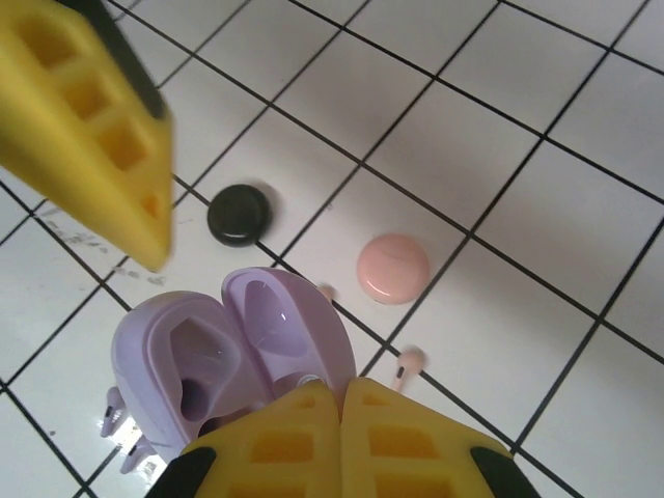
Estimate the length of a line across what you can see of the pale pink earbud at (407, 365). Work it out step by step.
Actual size ~ 2.8 cm
Edge pixels: (392, 382), (421, 351)
Size in the image = sqrt((421 - 392)**2 + (382 - 351)**2) = 42 px
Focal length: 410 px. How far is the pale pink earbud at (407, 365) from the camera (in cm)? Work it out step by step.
Depth = focal length * actual size / size in the image = 410 * 2.8 / 42 = 27.3 cm
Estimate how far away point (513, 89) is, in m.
0.329
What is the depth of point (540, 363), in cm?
26.4
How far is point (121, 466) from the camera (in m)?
0.274
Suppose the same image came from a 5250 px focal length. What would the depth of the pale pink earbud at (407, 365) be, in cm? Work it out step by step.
Depth = focal length * actual size / size in the image = 5250 * 2.8 / 42 = 350.0 cm
